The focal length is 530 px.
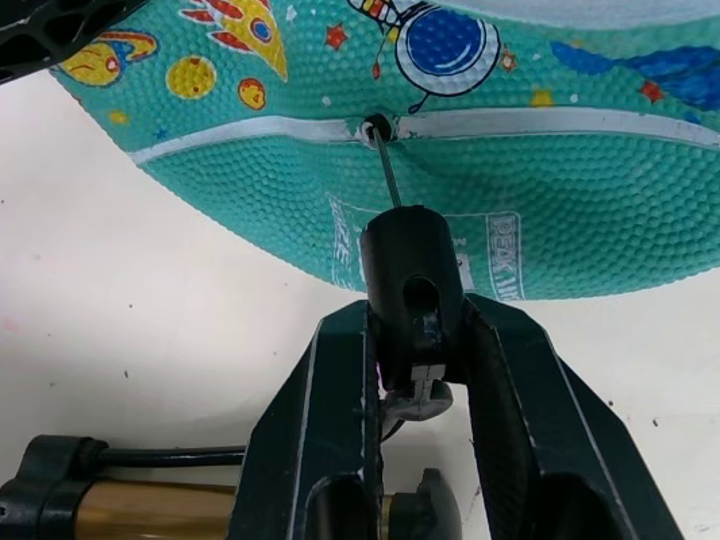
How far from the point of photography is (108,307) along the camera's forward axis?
240 mm

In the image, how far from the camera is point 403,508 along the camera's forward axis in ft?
0.61

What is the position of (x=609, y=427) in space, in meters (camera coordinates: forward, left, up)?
(0.066, -0.032, -0.020)

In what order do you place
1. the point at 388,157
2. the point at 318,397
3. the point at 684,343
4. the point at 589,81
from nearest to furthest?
the point at 318,397, the point at 589,81, the point at 388,157, the point at 684,343

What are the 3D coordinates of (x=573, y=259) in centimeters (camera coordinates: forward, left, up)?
(11.9, -4.8, 0.2)

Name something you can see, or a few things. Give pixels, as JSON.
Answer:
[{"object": "needle", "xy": [388, 170]}]

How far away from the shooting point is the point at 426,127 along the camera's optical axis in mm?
115

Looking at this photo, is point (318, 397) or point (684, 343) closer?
point (318, 397)

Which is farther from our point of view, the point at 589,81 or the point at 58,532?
the point at 58,532

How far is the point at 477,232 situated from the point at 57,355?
0.21 m

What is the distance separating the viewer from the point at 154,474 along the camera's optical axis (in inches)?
9.05

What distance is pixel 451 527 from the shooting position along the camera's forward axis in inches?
7.24

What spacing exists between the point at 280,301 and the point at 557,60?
0.503ft

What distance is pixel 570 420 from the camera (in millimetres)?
66

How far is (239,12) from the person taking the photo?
0.12 meters

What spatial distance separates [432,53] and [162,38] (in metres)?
0.06

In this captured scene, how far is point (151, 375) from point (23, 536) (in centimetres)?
7.8

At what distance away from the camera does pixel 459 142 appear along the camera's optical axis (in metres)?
0.11
